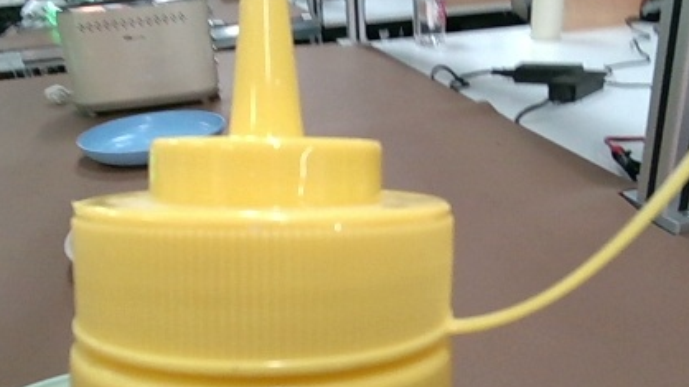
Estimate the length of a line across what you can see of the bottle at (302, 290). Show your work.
Actual size ≈ 5.5 cm
Edges: (76, 290), (449, 290)
Size in pixels = 449 - 76 = 373 px
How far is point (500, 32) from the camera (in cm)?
163.9
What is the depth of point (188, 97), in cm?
109.5
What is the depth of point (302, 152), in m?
0.090
